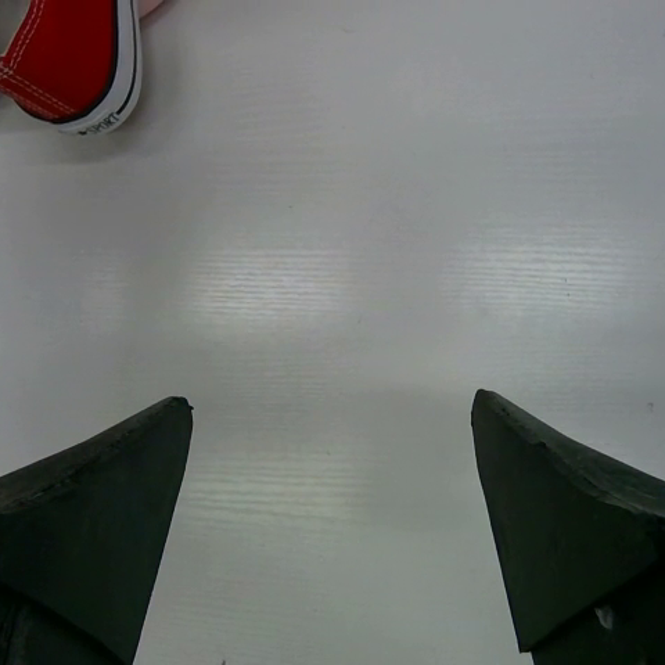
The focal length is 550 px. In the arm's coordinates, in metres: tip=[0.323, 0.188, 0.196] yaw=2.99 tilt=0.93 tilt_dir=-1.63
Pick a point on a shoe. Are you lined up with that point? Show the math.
Shoe: at (64, 58)
Going straight down, the gripper lands at: (380, 383)
Gap right in the picture: about -0.134 m
Gap up in the picture: about 0.153 m
Picture right, in the arm's axes = (cos(yaw), sin(yaw)) = (cos(2.99), sin(2.99)) = (-0.989, 0.151)
Picture up, in the arm's axes = (-sin(yaw), cos(yaw)) = (-0.151, -0.989)
Move = gap right * picture right + gap up * picture up = -0.134 * (-0.989, 0.151) + 0.153 * (-0.151, -0.989) = (0.109, -0.172) m
Goal = tip + move = (0.323, 0.188) + (0.109, -0.172) = (0.432, 0.016) m
Distance to move = sqrt(0.109^2 + (-0.172)^2) = 0.204 m
Lined up (within 0.02 m)? 0.204 >= 0.02, so no
